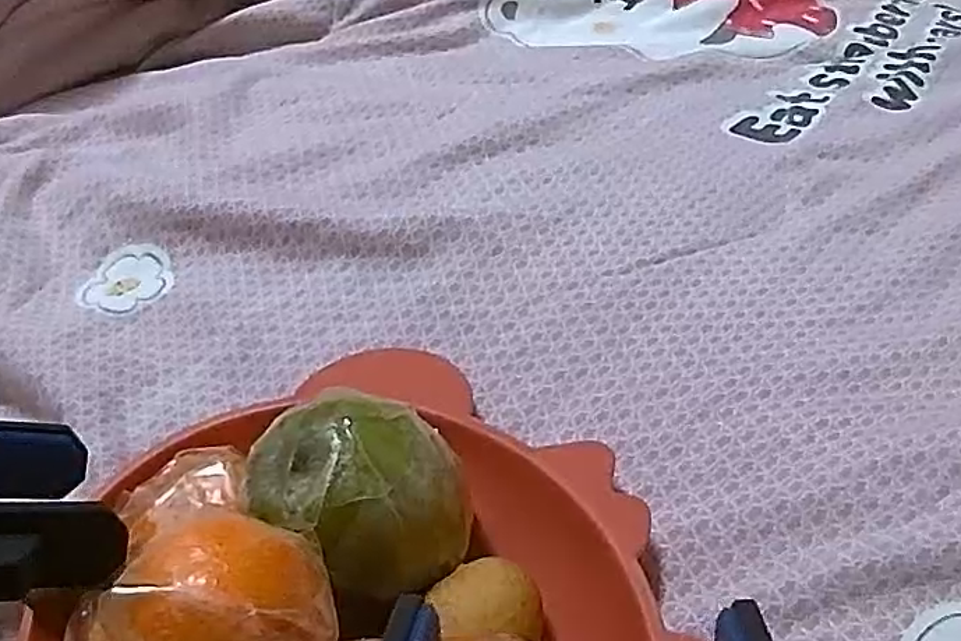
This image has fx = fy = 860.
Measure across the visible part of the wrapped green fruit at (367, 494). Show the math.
Real span: about 4.6 cm
Opposite edges: (281, 413), (448, 570)
Span in pixels = sqrt((448 - 281)^2 + (570 - 413)^2) = 229 px
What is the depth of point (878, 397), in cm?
20.3
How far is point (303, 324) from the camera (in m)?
0.24
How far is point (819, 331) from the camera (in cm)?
22.2
